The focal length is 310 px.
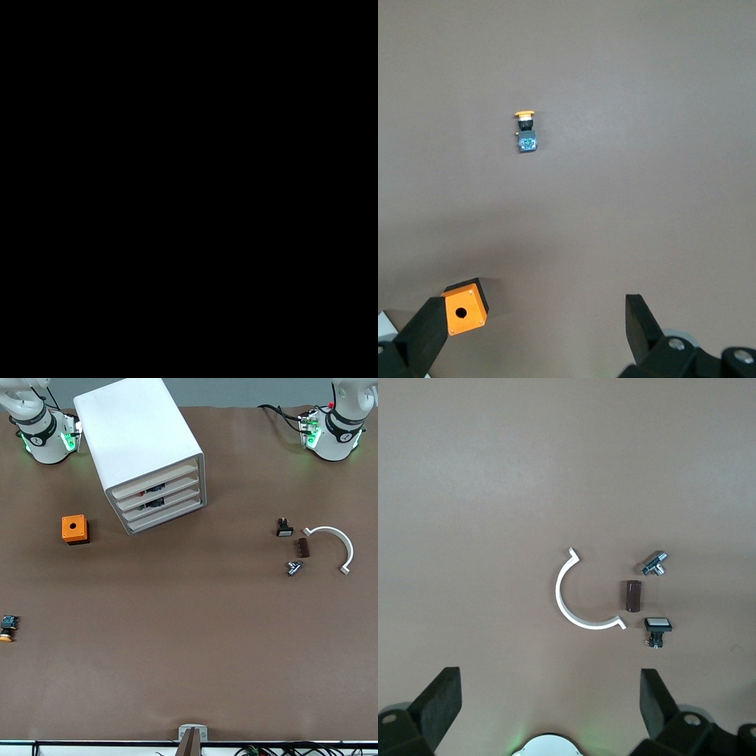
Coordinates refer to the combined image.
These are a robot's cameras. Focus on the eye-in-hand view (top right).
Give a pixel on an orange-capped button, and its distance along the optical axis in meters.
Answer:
(525, 132), 0.589 meters

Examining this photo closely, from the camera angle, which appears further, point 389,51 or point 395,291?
point 395,291

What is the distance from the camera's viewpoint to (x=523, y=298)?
649 millimetres

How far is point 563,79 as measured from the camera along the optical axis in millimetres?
613

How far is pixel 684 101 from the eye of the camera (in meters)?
0.642

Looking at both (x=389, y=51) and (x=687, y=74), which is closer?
(x=389, y=51)

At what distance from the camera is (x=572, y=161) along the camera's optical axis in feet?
2.072

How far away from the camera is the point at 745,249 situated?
68.9cm

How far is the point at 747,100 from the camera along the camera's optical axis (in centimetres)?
65.6

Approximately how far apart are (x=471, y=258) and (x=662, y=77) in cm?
54.6

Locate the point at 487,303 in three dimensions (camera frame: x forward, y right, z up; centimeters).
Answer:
(64.2, -16.9, -24.5)

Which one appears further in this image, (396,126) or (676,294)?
(676,294)

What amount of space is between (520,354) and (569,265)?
22.6 centimetres

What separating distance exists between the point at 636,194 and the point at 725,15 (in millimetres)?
411

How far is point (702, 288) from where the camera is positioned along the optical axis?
27.08 inches

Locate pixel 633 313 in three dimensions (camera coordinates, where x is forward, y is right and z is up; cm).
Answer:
(13.4, 2.9, -5.5)

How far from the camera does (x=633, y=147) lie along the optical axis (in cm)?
64.1

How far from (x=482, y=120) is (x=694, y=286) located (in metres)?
0.584
